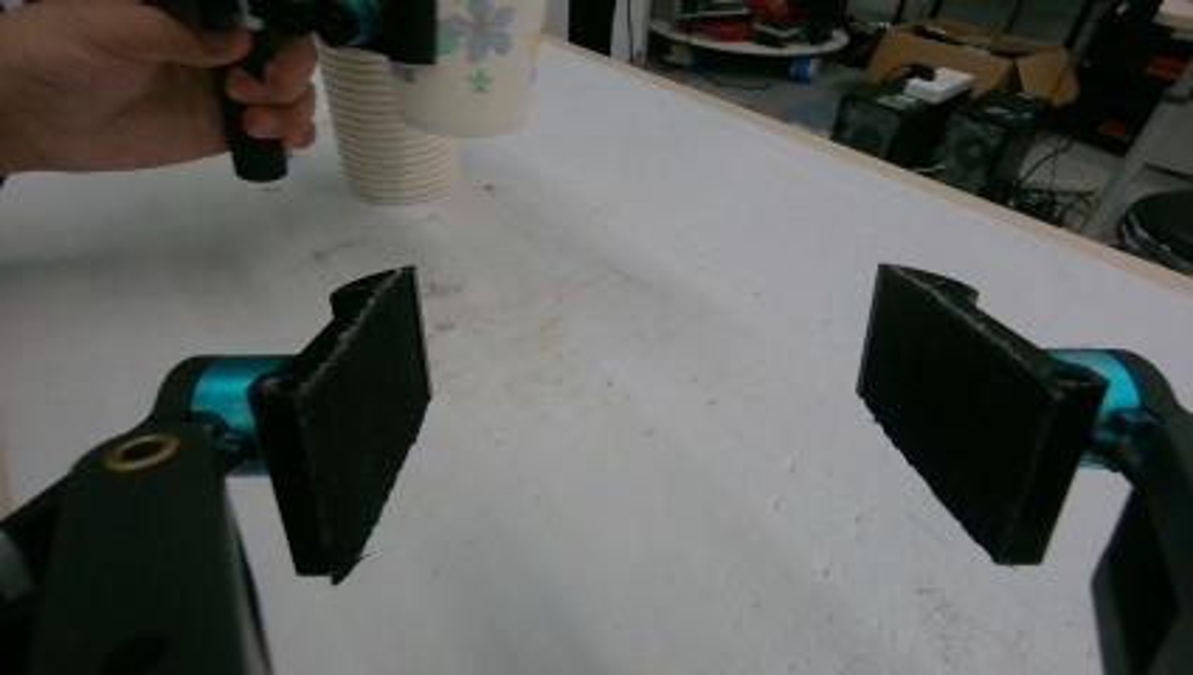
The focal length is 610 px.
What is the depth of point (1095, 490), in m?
0.232
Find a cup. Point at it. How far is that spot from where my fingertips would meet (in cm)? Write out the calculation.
Where the fingertips would meet: pixel (644, 372), depth ≈ 11.2 cm
Cup: pixel (462, 94), depth ≈ 22.6 cm
Ahead = object depth - fingertip depth = 22.6 - 11.2 = 11.4 cm
Right of the fingertips ≈ -5.8 cm
Down from the fingertips ≈ -9.6 cm
Distance = √(ahead² + right² + down²) = √(11.4² + (-5.8)² + (-9.6)²) = 16.0 cm
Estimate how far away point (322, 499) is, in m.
0.073
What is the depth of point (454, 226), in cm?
35.9
